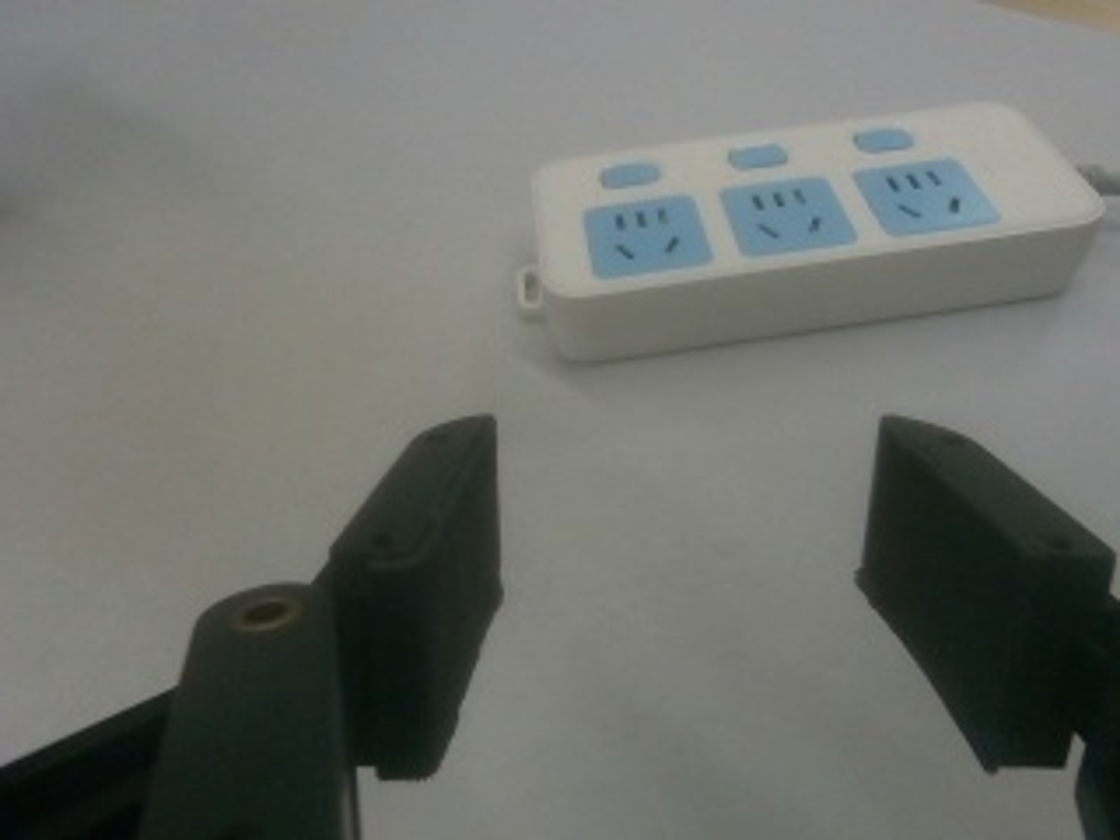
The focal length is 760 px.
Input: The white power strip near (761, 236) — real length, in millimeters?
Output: Roughly 168 millimeters.
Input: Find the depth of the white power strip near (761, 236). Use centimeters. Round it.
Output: Roughly 22 centimeters.
